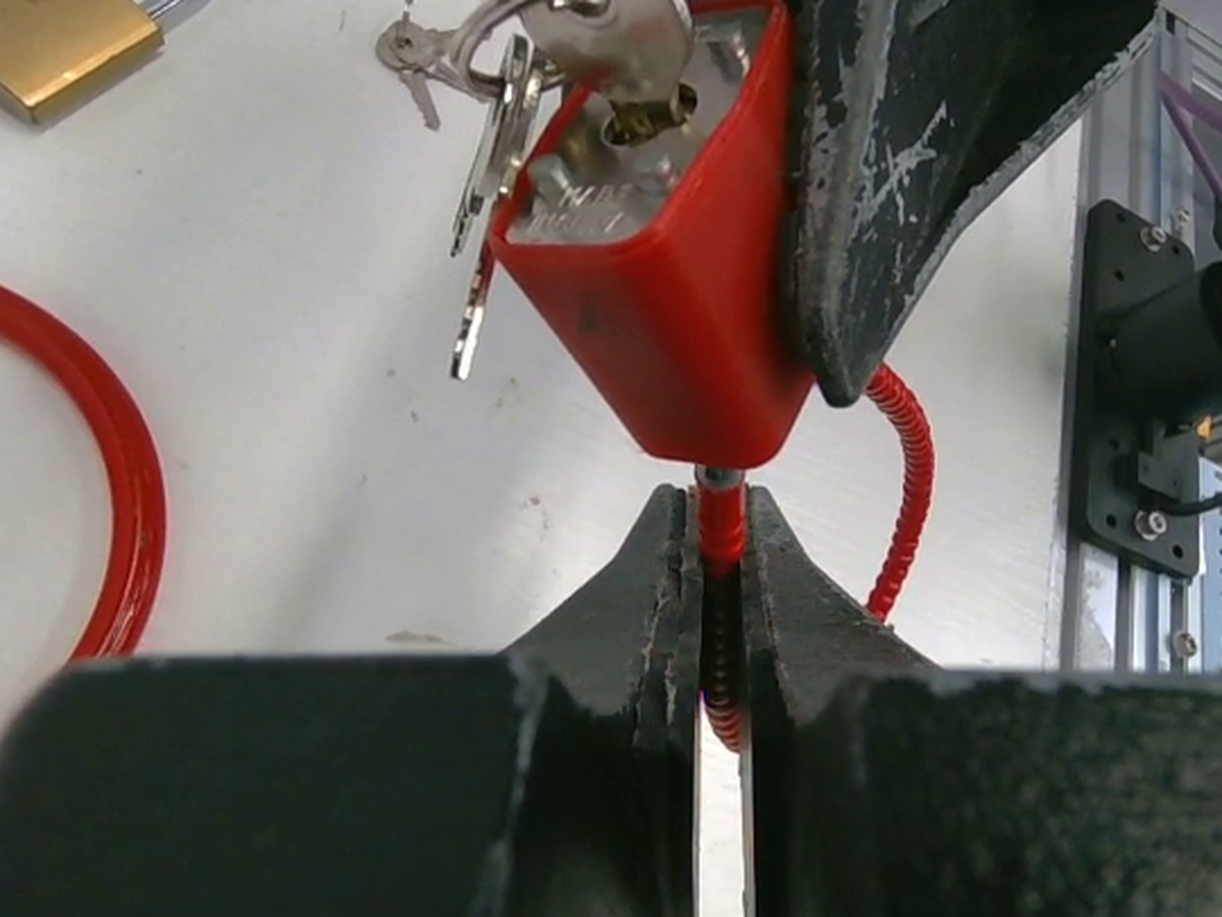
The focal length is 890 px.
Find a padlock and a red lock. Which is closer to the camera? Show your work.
Padlock: pixel (71, 28), depth ≈ 27.3 cm
Red lock: pixel (643, 247), depth ≈ 6.4 cm
Compare the depths: 6.4 < 27.3
Closer to the camera: red lock
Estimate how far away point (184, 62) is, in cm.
29.9
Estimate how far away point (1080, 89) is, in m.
0.108
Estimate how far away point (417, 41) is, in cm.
33.7
